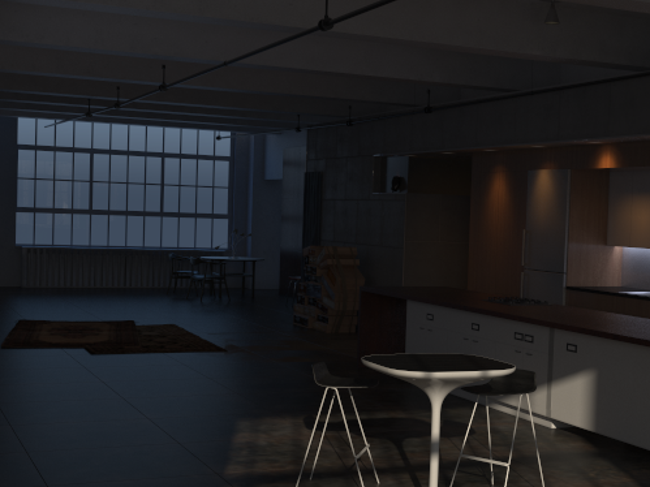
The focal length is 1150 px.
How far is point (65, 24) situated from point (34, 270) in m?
13.4

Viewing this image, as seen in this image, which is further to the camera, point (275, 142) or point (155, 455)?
point (275, 142)

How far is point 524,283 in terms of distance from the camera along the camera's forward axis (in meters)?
14.4

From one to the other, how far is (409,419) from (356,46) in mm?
5296

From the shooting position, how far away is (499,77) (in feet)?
47.5

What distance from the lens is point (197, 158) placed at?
87.6ft

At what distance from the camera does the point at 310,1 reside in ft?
34.6

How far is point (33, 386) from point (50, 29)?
3730 millimetres

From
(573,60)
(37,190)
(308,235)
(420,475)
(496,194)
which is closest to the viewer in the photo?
(420,475)

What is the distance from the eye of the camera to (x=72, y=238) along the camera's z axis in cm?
2585

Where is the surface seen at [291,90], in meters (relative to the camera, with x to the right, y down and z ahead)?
(-0.46, -2.16, 16.57)

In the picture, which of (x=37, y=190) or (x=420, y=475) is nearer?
(x=420, y=475)

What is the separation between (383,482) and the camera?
7.83 m

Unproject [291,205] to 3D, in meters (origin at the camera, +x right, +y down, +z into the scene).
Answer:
(-0.69, -0.81, 24.76)

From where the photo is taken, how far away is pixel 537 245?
1403cm

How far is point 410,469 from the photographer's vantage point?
824 centimetres

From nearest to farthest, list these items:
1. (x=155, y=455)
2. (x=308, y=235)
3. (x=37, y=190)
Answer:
1. (x=155, y=455)
2. (x=308, y=235)
3. (x=37, y=190)

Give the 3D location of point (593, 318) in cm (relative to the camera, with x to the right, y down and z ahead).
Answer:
(239, 67, 1009)

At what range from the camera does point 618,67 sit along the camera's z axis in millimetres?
11945

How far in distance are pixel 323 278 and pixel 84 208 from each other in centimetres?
973

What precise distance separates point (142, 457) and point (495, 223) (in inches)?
305

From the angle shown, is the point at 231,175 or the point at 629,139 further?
the point at 231,175

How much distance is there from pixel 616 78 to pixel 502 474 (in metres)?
5.14
